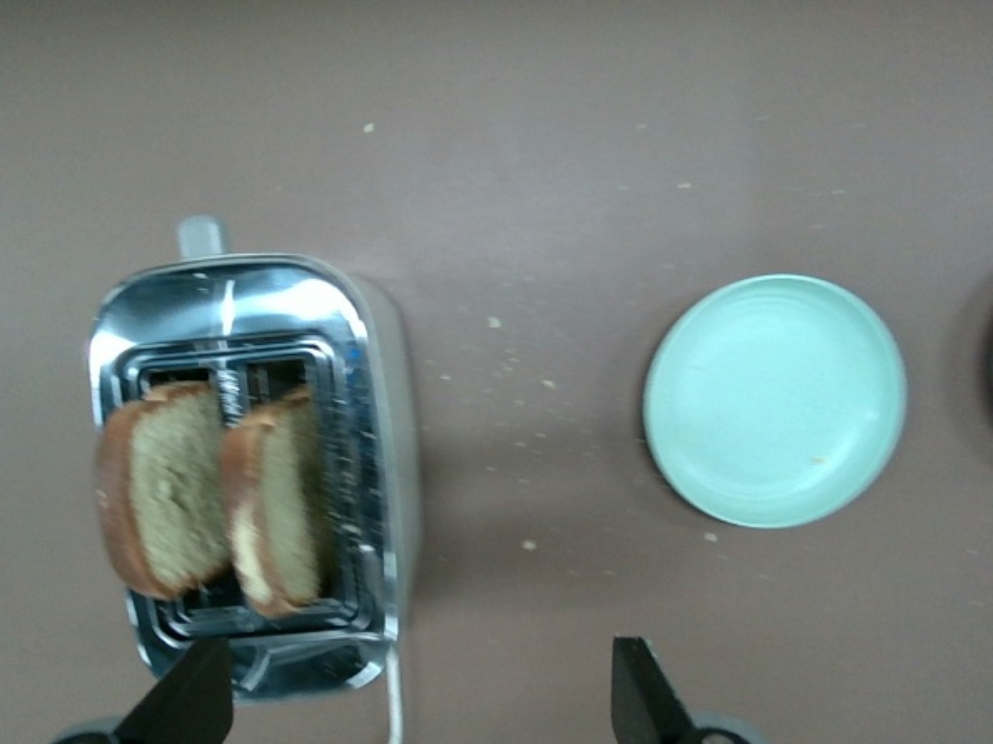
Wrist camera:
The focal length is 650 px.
**Question:** I need to center on the plate at [776, 391]. Shift left or right?
**Answer:** Hmm, right.

**Question:** What lateral offset do the fingertips have to make up to be aligned with the bread slice at [156, 457]?
**Answer:** Something like 14 centimetres to the left.

**Question:** Given the gripper's current pointing direction, how far ahead of the fingertips is the plate at [776, 391]?
**Answer:** About 35 centimetres along the axis.

**Question:** What distance along the pointing axis separates the jaws from the bread slice at [156, 457]?
**Answer:** Something like 15 centimetres.

